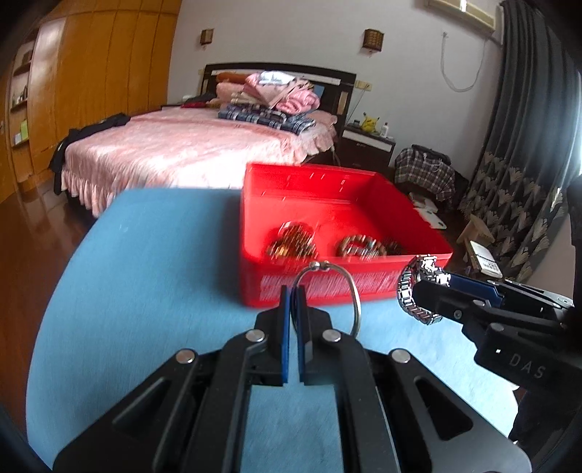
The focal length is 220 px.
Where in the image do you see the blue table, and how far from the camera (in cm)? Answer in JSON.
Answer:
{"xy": [146, 276], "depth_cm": 21.1}

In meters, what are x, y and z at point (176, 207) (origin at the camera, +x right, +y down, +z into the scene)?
(-0.190, -0.052, 0.330)

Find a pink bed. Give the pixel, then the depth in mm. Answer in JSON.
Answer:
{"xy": [189, 145], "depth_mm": 738}

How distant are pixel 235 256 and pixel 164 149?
26.49 inches

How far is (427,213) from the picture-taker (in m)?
1.710

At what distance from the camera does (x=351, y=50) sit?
5.331 ft

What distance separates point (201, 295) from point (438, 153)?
7.503ft

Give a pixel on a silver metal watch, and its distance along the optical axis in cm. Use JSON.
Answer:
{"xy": [405, 293], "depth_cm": 14.1}

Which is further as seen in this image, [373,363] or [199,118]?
[199,118]

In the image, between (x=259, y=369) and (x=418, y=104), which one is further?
(x=418, y=104)

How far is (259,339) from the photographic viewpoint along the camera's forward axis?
74 mm

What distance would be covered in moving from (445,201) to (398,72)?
1387 millimetres

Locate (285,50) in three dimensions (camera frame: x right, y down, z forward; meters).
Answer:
(-0.081, -2.092, 1.828)

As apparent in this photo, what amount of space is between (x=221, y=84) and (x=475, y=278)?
218.2 cm

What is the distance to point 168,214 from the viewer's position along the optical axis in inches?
12.16

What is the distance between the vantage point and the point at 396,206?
33.8cm

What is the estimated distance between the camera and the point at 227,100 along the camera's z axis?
1.430 meters

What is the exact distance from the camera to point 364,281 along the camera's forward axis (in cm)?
21.0

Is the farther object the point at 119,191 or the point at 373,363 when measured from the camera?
the point at 119,191

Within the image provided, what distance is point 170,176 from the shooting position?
1.794 feet

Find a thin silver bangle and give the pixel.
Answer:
[355, 291]
